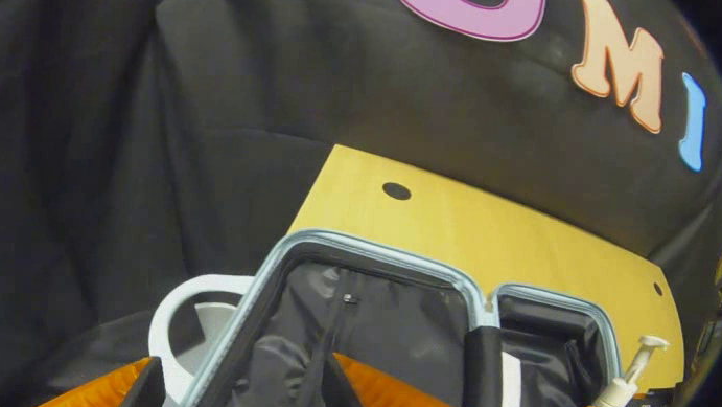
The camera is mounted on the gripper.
quick q: point column 165, row 3 under 77 cm from the cam? Answer in JSON.
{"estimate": true}
Estimate how far from the lens point column 303, row 352 is. Use centimeters. Answer in JSON.
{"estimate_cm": 24}
Between point column 505, row 361 and point column 215, row 129, how much farther out is the latter, in centimeters? Answer in JSON.
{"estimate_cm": 32}
